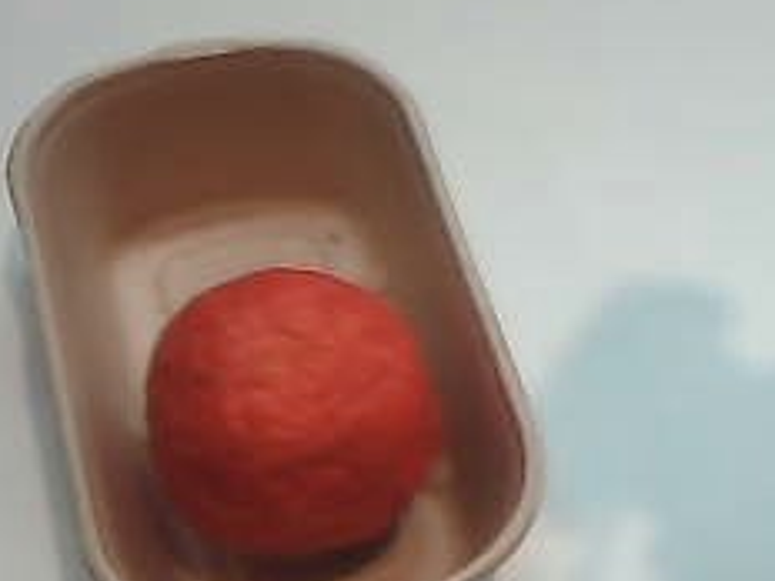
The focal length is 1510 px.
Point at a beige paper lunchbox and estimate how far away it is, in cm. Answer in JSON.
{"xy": [182, 168], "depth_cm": 45.8}
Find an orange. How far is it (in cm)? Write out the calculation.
Position in the image: (292, 402)
Edge pixels: (148, 410), (435, 410)
Size in pixels = 435 − 148 = 287 px
True size ≈ 7.2 cm
Depth = focal length × true size ÷ size in pixels = 1510 × 7.2 ÷ 287 = 37.9 cm
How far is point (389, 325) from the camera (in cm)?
38.5
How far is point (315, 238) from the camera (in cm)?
47.2
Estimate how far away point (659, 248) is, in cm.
48.5
